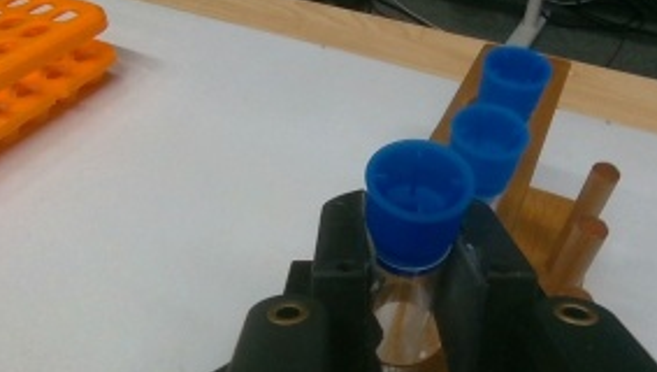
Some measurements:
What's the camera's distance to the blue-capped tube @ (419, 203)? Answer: 7.3 centimetres
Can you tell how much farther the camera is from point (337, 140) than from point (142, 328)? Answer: 8.3 centimetres
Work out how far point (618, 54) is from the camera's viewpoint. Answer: 150.9 centimetres
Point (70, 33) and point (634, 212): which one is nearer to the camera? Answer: Point (634, 212)
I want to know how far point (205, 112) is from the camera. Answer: 32.6 centimetres
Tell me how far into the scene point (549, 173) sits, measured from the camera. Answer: 27.1 centimetres
